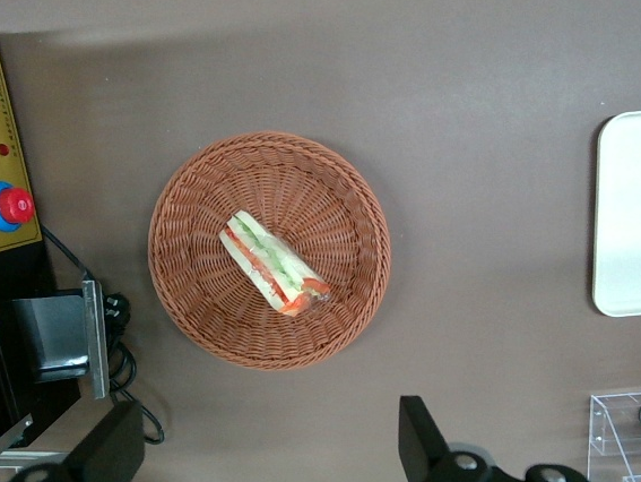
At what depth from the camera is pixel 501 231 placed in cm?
56.9

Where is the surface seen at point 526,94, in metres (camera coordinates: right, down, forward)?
(0.254, -0.181, 0.536)

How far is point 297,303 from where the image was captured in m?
0.468

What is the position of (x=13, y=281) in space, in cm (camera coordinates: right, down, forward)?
(-36.7, 4.8, 53.2)

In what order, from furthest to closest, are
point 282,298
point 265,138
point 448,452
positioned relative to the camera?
point 265,138 > point 282,298 > point 448,452

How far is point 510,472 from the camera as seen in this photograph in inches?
24.98

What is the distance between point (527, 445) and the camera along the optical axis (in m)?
0.625

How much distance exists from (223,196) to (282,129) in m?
0.112

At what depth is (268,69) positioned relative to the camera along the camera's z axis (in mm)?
544

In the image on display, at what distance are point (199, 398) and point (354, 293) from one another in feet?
0.919

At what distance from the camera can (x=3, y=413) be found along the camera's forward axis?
0.508 m

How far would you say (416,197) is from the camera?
1.853ft

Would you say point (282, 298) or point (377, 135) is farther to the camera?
point (377, 135)

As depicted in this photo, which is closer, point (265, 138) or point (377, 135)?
point (265, 138)

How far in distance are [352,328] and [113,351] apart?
0.337 meters

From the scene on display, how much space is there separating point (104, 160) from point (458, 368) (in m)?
0.552

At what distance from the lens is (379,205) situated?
1.689 ft

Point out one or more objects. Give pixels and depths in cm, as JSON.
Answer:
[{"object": "round reddish-brown basket", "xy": [196, 304], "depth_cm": 57.5}, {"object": "red button", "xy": [5, 203], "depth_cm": 51.7}, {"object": "sandwich", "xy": [276, 264], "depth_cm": 49.0}]
